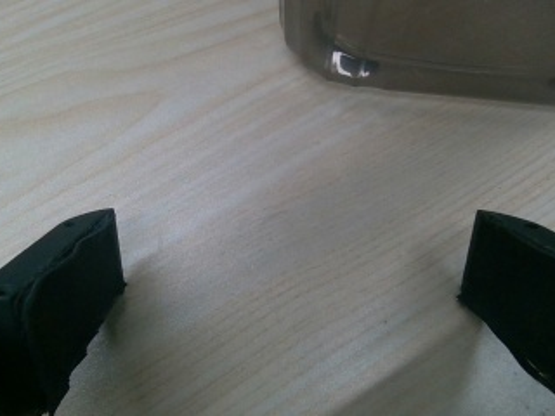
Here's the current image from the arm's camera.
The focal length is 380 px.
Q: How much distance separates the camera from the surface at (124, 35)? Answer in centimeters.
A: Somewhere near 14 centimeters.
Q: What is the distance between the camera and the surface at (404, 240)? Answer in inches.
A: It's 4 inches away.
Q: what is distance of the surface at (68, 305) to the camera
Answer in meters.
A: Estimated at 0.07 meters.
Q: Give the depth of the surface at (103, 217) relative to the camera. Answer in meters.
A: Maybe 0.08 meters.
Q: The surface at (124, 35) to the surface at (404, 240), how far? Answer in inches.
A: Somewhere around 5 inches.
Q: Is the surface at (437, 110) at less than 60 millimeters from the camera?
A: no
